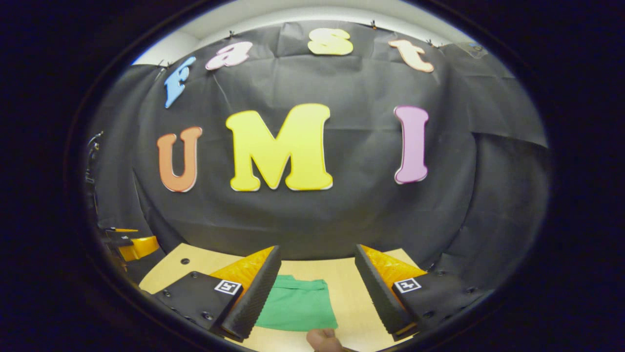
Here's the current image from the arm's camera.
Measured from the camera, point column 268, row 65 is 44.8 centimetres away.
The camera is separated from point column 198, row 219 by 49.0 centimetres.
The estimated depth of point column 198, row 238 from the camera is 50.2 centimetres.
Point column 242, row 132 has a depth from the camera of 47.8 centimetres.
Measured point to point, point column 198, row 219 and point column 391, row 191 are 75.3 centimetres apart.
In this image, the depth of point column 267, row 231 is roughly 52.2 centimetres.
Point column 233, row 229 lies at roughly 51.5 centimetres from the camera.
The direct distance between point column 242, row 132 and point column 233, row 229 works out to 40.3 centimetres.
